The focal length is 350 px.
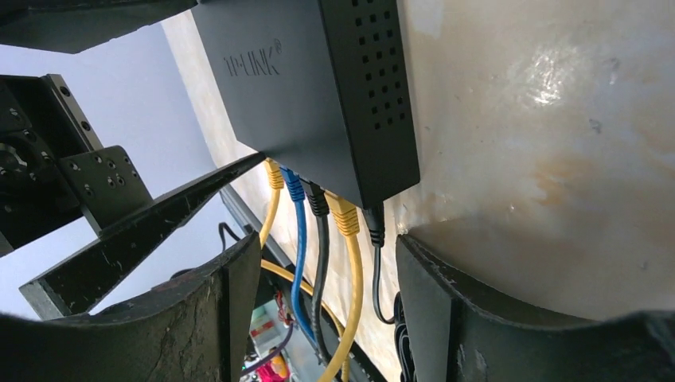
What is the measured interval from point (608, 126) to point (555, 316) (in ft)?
0.12

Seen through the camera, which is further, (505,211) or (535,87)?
(505,211)

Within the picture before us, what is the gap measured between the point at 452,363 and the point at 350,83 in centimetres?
7.7

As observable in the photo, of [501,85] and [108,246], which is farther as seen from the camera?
[108,246]

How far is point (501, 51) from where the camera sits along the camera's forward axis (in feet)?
0.25

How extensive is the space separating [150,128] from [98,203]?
0.50 m

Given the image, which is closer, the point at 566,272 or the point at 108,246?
the point at 566,272

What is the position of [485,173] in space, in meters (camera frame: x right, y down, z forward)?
(0.041, -0.006, 0.095)

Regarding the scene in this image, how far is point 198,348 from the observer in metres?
0.08

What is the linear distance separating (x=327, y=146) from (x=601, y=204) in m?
0.08

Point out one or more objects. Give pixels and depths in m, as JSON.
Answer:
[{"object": "thin black lead", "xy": [374, 229], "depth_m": 0.132}, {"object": "yellow plug", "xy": [273, 174], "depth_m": 0.228}, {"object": "blue plug", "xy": [291, 185], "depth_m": 0.206}, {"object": "black plug", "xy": [317, 200], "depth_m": 0.186}]

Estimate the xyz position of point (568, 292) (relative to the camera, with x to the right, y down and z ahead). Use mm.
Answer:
(59, 25, 87)

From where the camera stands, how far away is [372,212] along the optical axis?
12.9 centimetres

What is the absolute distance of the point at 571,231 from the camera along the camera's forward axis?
0.261 feet

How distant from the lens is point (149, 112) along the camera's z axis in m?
0.60

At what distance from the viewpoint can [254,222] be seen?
0.51m

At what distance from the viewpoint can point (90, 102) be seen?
54.7cm

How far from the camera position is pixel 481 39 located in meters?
0.08
